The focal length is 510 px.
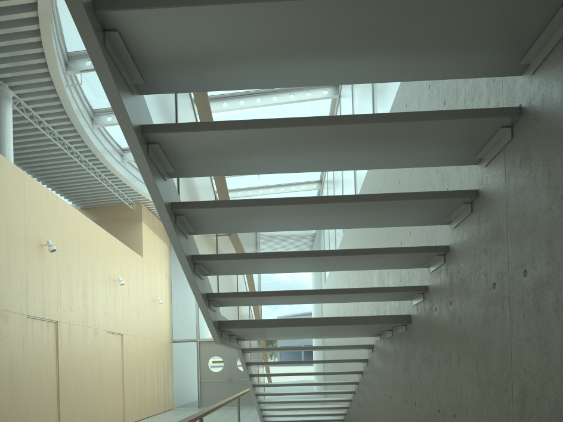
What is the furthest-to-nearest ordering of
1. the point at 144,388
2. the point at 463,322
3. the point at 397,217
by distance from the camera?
the point at 144,388 → the point at 397,217 → the point at 463,322

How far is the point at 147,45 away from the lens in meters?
1.97

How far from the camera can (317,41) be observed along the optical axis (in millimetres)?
1992

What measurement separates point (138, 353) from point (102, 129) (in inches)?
198

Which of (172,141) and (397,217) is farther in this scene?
(397,217)

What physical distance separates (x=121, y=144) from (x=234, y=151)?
9.58 m

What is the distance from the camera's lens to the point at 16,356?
21.6 feet

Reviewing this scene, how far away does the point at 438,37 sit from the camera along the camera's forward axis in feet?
6.56

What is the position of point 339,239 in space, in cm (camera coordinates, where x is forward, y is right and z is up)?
(1020, 113, -55)

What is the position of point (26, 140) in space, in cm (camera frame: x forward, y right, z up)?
(962, -450, 118)

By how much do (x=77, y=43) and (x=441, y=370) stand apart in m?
7.16

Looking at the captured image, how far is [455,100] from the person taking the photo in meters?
3.08

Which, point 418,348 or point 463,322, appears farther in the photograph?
point 418,348

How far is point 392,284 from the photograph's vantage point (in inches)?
184

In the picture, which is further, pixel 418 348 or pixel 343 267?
pixel 418 348

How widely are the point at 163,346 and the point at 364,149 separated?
12996 millimetres

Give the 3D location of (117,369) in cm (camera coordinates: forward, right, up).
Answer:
(1041, -354, -329)

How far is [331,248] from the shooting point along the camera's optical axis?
12124mm

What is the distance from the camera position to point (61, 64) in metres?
7.94

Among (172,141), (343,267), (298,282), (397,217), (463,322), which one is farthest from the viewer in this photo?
(298,282)

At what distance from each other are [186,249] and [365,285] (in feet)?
12.4

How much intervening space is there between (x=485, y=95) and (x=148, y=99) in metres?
1.54

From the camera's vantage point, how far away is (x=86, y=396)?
8564 millimetres
